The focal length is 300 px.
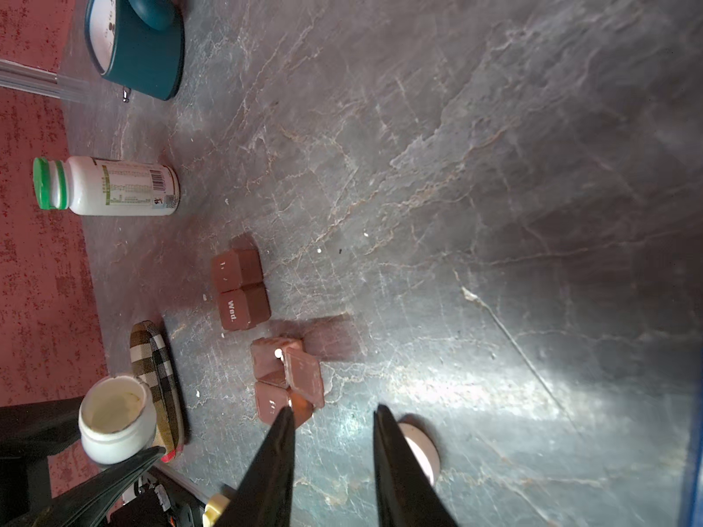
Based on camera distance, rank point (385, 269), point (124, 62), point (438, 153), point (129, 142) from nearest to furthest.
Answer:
point (438, 153) < point (385, 269) < point (124, 62) < point (129, 142)

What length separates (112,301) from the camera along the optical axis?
49.8 centimetres

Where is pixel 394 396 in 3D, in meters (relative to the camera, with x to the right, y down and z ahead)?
(0.024, 0.072, 0.176)

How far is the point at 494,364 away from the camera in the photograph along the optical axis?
142 mm

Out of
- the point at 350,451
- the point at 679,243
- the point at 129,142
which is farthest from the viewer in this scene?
the point at 129,142

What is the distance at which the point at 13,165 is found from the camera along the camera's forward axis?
54.9cm

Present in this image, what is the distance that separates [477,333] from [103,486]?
0.204 metres

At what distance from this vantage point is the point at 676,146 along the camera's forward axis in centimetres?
10.2

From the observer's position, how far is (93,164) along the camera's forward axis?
244 mm

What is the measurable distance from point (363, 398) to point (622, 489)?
116 mm

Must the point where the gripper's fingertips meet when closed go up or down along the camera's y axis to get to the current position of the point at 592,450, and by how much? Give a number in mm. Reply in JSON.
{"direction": "down", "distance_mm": 21}

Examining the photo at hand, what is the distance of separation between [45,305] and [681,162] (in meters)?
0.865

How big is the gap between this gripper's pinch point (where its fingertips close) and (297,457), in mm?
174

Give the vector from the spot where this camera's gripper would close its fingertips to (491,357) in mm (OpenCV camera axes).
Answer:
(72, -8, 47)

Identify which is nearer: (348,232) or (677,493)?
(677,493)

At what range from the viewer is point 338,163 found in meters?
0.179

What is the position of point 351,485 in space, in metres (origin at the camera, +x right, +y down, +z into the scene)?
(-0.001, 0.141, 0.205)

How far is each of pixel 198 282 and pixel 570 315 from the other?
1.000ft

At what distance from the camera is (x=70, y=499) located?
14.0 cm

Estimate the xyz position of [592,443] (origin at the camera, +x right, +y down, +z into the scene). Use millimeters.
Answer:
(94, 66, 125)

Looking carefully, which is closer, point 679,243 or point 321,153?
point 679,243

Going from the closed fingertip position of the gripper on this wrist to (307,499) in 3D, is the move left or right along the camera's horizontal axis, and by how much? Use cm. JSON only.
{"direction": "left", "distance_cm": 2.7}

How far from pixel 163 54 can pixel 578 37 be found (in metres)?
0.305

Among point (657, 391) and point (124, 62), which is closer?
point (657, 391)

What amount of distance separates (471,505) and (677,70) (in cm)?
18.6

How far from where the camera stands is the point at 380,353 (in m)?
0.178

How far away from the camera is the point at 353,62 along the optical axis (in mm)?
164
